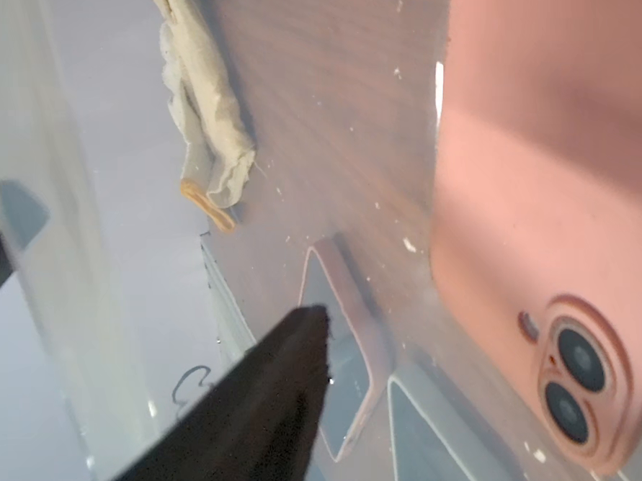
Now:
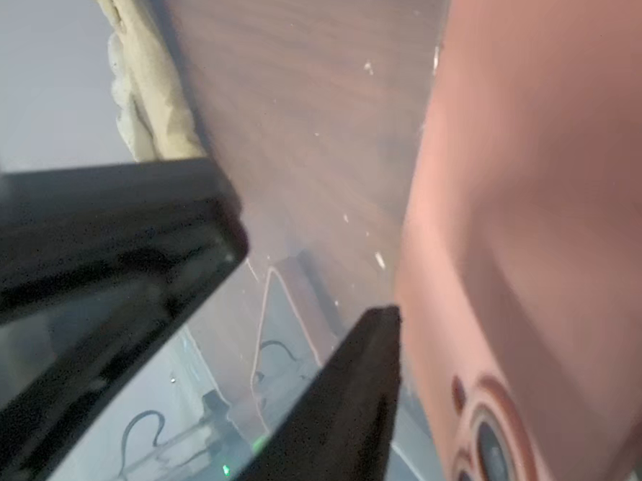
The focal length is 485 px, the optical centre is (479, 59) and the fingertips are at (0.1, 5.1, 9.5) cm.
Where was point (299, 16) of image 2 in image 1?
[333, 21]
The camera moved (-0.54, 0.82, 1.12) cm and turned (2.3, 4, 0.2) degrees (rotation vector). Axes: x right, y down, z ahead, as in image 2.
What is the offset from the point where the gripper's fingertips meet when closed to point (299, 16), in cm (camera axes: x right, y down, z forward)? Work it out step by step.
Same point in image 1: (333, 21)
Lens distortion: small
With the camera's turn undone = (333, 21) rotated by (-2.3, -4, -0.2) degrees = (296, 40)
Parallax in y = 40 − 16 = 24 px
Pixels from centre = 40 − 59 = -19 px
Depth = (focal length × move down − pixels from centre × move ahead) / parallax = (485 × 0.82 − (-19) × 1.12) / 24 = (397.7 − (-21.28)) / 24 = 418.98 / 24 = 17.5 cm
Right of the camera ≈ -6.5 cm
Down from the camera ≈ -1.4 cm
From the fingertips = (right, down, depth) − fingertips = (-6.5, -1.4, 17.5) − (0.1, 5.1, 9.5) = (-6.6, -6.5, 8.0) cm
If I closed now, would that point be between the fingertips? no
